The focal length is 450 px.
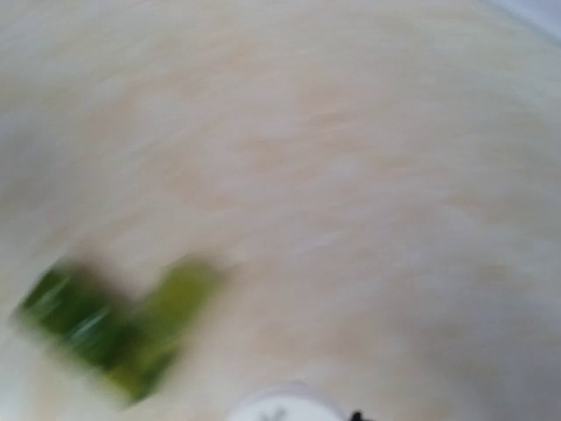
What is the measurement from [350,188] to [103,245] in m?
0.162

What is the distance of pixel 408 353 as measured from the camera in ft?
0.787

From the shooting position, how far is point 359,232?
27.4 cm

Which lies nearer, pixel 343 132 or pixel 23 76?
pixel 343 132

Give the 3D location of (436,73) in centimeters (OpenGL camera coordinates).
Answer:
(12.7, 10.9, -33.6)

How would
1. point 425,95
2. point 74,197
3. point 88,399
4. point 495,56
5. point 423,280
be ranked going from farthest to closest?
point 495,56 > point 425,95 > point 74,197 > point 423,280 > point 88,399

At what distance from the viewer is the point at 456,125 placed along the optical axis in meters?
0.312

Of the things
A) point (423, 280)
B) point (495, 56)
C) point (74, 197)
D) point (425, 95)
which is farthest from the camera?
point (495, 56)

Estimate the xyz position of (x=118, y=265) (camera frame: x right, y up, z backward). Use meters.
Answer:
(-0.097, -0.034, -0.266)

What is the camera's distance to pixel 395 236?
0.895 ft

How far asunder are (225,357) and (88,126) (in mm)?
198

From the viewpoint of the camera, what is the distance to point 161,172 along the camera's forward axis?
0.296 metres

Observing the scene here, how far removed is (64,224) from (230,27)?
210 millimetres

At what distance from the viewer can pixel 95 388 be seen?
0.760 ft

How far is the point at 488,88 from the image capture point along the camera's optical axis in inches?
12.97

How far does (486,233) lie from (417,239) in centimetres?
4.7

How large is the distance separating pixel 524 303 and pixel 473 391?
6.5 cm

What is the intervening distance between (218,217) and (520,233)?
0.197m

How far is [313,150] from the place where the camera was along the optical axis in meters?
0.303

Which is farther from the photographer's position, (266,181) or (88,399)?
(266,181)

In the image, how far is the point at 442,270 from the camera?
0.262 meters

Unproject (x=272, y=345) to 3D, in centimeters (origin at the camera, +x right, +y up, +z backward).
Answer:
(-0.2, -7.5, -24.4)

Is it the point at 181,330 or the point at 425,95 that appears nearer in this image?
the point at 181,330
